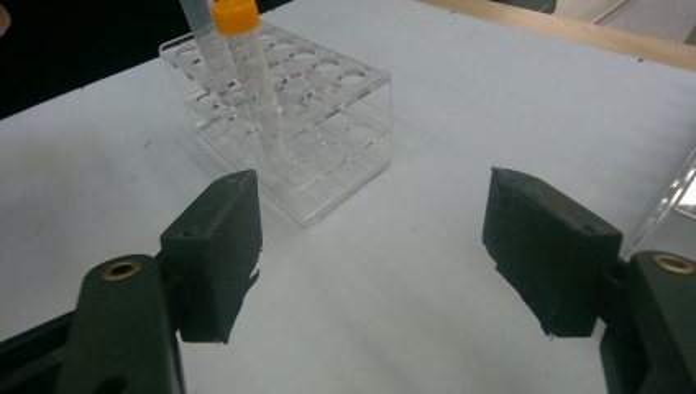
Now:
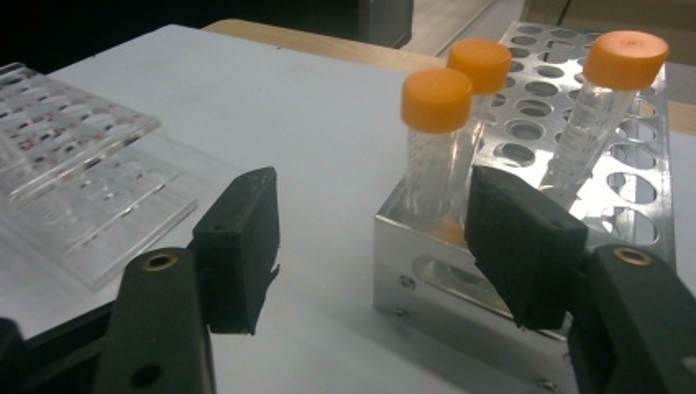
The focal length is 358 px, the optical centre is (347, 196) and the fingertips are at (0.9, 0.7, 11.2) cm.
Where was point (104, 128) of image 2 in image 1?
[336, 79]
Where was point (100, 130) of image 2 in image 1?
[333, 80]
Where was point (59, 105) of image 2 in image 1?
[290, 53]
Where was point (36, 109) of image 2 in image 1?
[272, 54]
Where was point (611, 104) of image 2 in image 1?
out of view
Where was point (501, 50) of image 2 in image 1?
out of view
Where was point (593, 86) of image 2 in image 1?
out of view
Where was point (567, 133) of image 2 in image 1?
out of view
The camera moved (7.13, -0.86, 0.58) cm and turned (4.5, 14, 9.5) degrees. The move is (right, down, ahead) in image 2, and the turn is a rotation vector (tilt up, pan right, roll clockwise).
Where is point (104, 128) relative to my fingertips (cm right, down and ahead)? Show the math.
Match in image 1: (336, 79)
Lens distortion: small
Without the rotation = (336, 79) rotated by (-4.5, -14, -9.5) degrees = (230, 116)
Shift in x = 230 - 104 = 126 px
Pixels from centre = 230 - 347 = -117 px
Depth = (focal length · move right - pixels from centre · move ahead) / shift = (358 · 7.13 - (-117) · 0.58) / 126 = (2552.54 - (-67.86)) / 126 = 2620.4 / 126 = 20.8 cm
Right of the camera ≈ -14.3 cm
Down from the camera ≈ -4.0 cm
From the fingertips = (right, down, depth) - fingertips = (-14.3, -4.0, 20.8) - (0.9, 0.7, 11.2) = (-15.2, -4.7, 9.6) cm
Is that point where the fingertips would close? no
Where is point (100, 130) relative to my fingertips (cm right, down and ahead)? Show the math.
Match in image 1: (333, 80)
Lens distortion: small
Without the rotation = (333, 80) rotated by (-4.5, -14, -9.5) degrees = (227, 117)
Shift in x = 227 - 100 = 127 px
Pixels from centre = 227 - 347 = -120 px
Depth = (focal length · move right - pixels from centre · move ahead) / shift = (358 · 7.13 - (-120) · 0.58) / 127 = (2552.54 - (-69.6)) / 127 = 2622.14 / 127 = 20.6 cm
Right of the camera = (x - centre x) · depth / focal length = (100 - 347) · 20.6 / 358 = -14.2 cm
Down from the camera = (y - centre y) · depth / focal length = (130 - 196) · 20.6 / 358 = -3.8 cm
From the fingertips = (right, down, depth) - fingertips = (-14.2, -3.8, 20.6) - (0.9, 0.7, 11.2) = (-15.1, -4.5, 9.4) cm
Is that point where the fingertips would close? no
